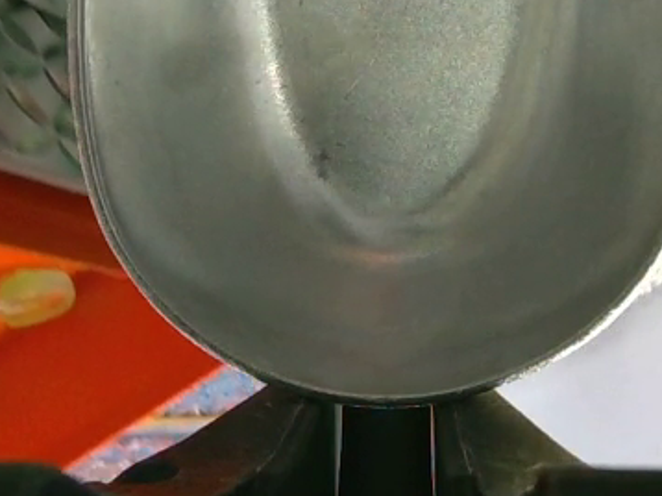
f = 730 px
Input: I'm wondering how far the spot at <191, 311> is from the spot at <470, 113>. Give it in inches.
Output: around 2.1 inches
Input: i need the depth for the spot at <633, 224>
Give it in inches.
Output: around 3.9 inches
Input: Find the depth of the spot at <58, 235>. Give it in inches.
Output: around 5.5 inches
